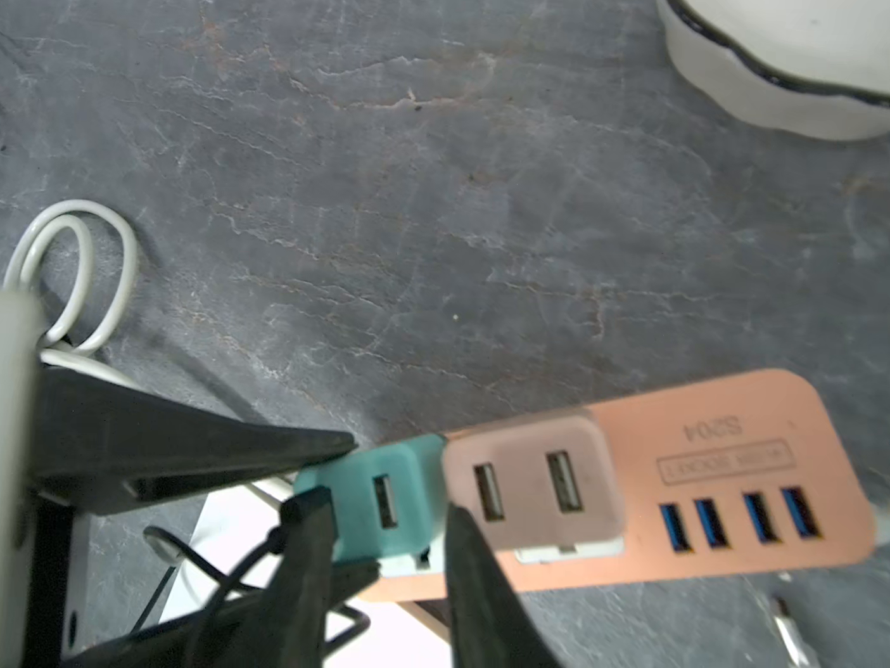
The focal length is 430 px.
Q: Work out how the tool tip must move in its own frame to touch the beige charger at (531, 486). I need it in cm.
A: 3.3 centimetres to the right, 0.3 centimetres up and 0.8 centimetres forward
Q: Could you tell me how far to the left or right the teal charger at (372, 501) is from the fingers? I need it in cm.
A: 0.5 centimetres to the left
Q: How far is the orange power strip at (714, 480) from the end effector fingertips? I need it in cm.
A: 10.2 centimetres
Q: How much approach distance remains between the fingertips and the teal charger at (372, 501)? I need it in cm.
A: 1.6 centimetres
